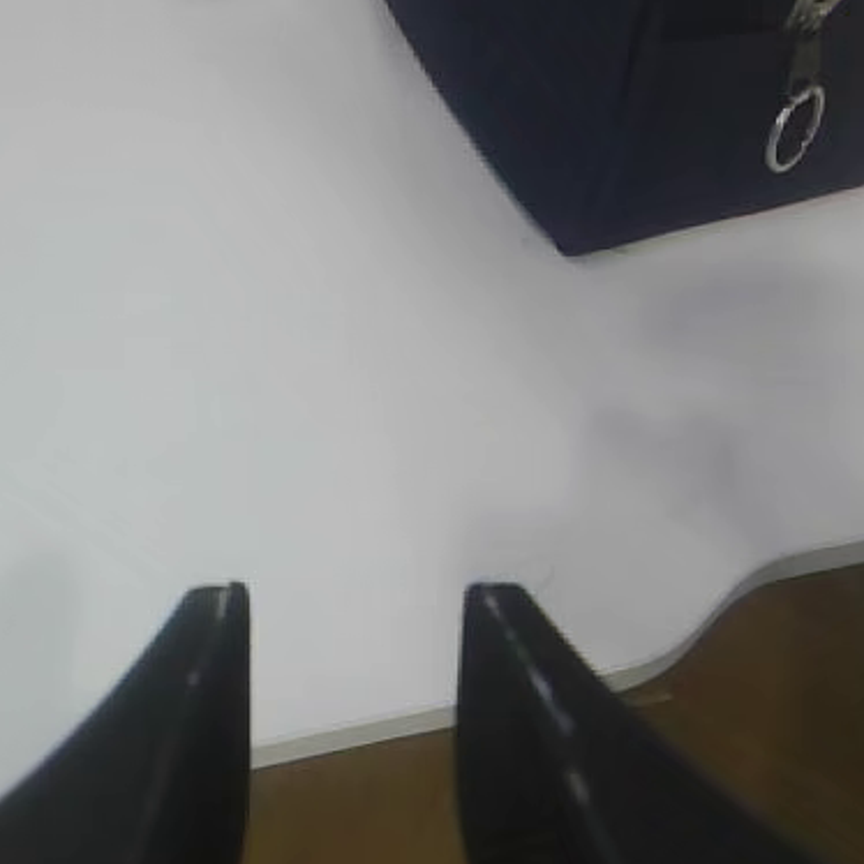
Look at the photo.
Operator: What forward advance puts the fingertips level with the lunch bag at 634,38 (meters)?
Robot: I'd say 0.287 m.
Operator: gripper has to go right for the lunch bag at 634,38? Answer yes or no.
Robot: Yes.
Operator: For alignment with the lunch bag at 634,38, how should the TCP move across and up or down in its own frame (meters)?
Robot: You'd move 0.094 m to the right and 0.042 m up.
